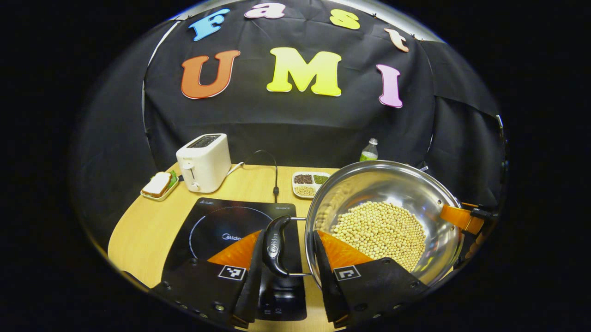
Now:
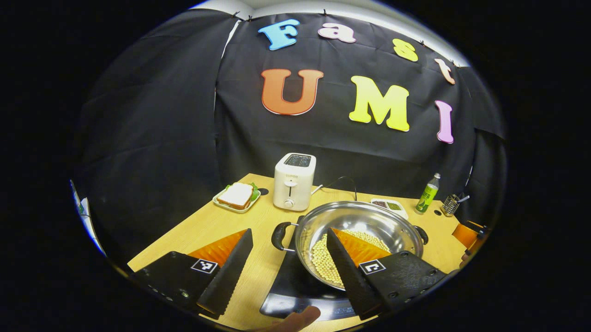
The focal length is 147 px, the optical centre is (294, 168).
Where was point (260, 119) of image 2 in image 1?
[180, 107]
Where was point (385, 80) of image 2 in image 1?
[311, 48]
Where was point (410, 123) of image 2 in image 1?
[342, 88]
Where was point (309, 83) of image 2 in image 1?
[224, 64]
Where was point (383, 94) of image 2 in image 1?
[307, 61]
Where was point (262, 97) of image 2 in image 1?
[182, 86]
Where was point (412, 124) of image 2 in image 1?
[344, 89]
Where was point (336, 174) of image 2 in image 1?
[261, 150]
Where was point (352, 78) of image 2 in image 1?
[272, 50]
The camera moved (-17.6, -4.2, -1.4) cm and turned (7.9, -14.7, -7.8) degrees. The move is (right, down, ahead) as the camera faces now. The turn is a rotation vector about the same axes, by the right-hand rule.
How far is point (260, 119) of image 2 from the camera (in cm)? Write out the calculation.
Same point in image 1: (180, 107)
Lens distortion: too large to triangulate
Depth by eye ≈ 64.3 cm
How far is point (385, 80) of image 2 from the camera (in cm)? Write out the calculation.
Same point in image 1: (311, 48)
Lens distortion: too large to triangulate
Depth by eye ≈ 50.6 cm
